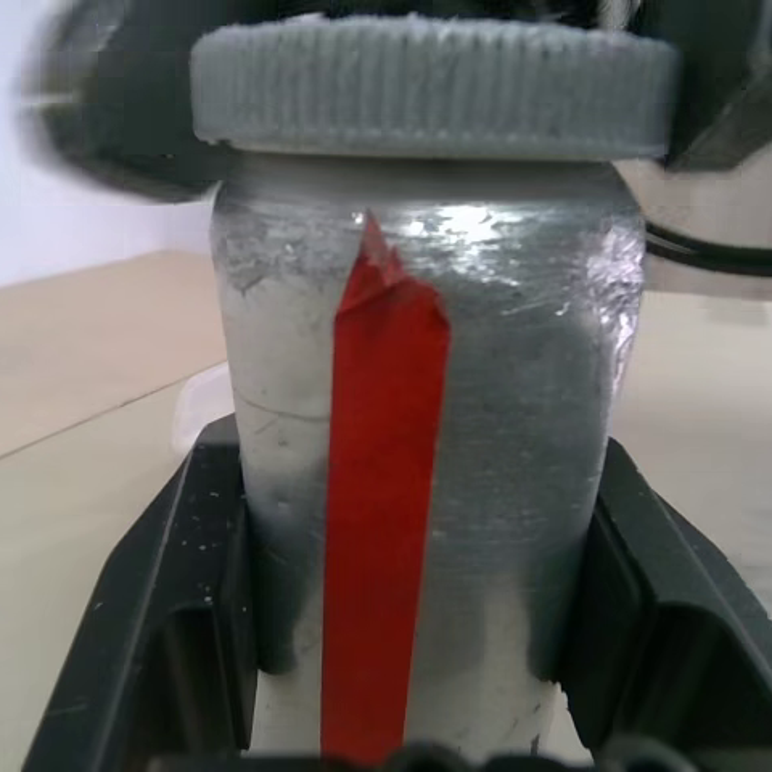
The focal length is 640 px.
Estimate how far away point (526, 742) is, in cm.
7.6
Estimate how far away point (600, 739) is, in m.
0.066
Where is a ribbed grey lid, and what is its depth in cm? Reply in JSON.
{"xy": [481, 111], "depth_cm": 5.3}
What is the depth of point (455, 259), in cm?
5.6
